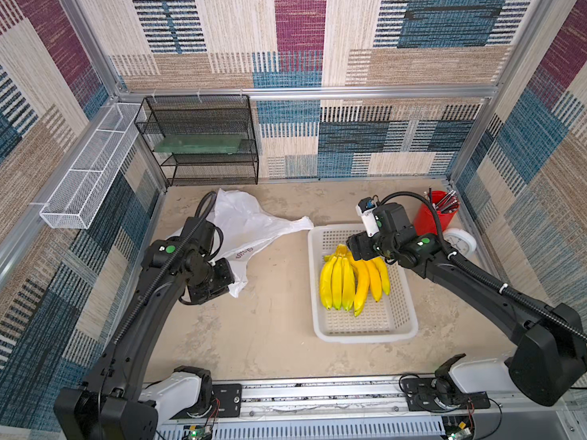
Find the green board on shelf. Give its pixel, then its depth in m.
(171, 144), 1.006 m
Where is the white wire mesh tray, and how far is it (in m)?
(101, 170), 0.724 m
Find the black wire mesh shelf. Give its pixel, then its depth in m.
(209, 139), 1.060 m
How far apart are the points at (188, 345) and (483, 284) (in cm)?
74.0
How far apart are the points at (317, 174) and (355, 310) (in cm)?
60.3
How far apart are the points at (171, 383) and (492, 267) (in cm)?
102.1
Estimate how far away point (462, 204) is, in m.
1.207
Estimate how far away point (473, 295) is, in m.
0.506
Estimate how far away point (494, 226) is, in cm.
103.4
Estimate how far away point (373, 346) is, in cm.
83.5
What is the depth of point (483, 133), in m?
1.076
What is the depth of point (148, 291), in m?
0.465
